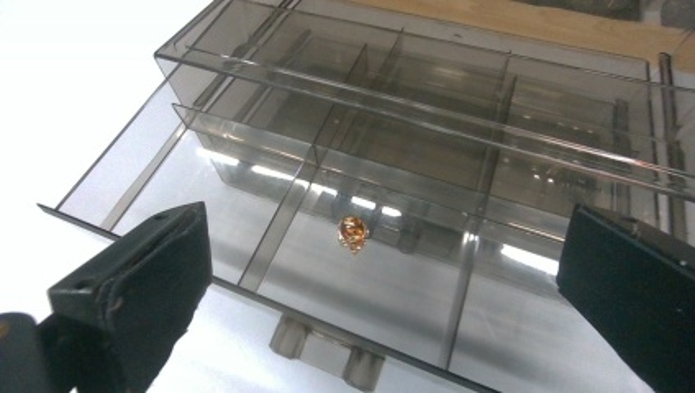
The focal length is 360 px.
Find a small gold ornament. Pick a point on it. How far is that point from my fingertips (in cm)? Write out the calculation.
Where the fingertips would meet: pixel (375, 217), depth ≈ 11.2 cm
Small gold ornament: pixel (353, 233), depth ≈ 13.8 cm
Ahead = object depth − fingertip depth = 13.8 − 11.2 = 2.6 cm
Right of the fingertips ≈ -0.6 cm
Down from the fingertips ≈ 0.8 cm
Total distance = √(ahead² + right² + down²) = √(2.6² + (-0.6)² + 0.8²) = 2.8 cm
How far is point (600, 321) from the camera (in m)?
0.077
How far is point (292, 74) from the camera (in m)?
0.149
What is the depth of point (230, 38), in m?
0.180
